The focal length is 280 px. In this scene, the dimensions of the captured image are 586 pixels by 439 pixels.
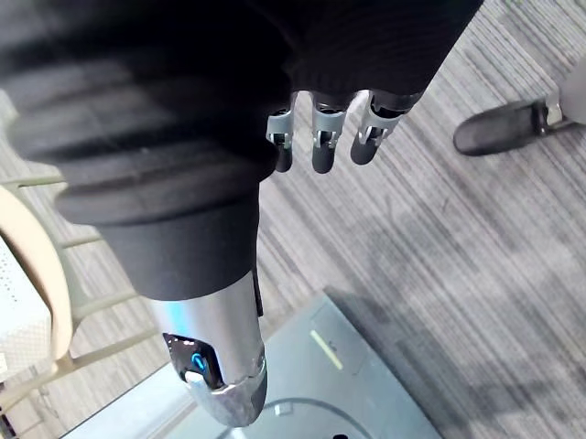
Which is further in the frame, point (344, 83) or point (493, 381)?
point (493, 381)

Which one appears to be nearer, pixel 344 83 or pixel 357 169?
pixel 344 83

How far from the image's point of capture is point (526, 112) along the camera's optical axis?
0.442 meters

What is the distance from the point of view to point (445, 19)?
2.53 inches

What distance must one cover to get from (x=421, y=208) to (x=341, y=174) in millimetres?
181

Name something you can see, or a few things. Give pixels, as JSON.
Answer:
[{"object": "grey-blue panel", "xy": [302, 385]}]

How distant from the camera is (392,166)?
0.571 meters

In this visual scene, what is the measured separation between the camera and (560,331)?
48.6 cm

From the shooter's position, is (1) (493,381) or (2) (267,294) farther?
(2) (267,294)

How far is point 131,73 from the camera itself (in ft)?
0.121

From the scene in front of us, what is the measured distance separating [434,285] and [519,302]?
0.142m

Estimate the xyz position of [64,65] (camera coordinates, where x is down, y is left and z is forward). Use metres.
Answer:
(-0.022, 0.029, 0.036)

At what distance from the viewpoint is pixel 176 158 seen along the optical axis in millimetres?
43

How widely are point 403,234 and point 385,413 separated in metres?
0.366

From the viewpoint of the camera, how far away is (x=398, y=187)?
1.877 ft

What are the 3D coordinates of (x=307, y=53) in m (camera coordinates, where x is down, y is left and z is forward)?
(-0.039, -0.005, 0.062)

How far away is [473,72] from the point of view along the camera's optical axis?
0.487 m

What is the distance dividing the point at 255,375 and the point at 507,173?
1.962 feet
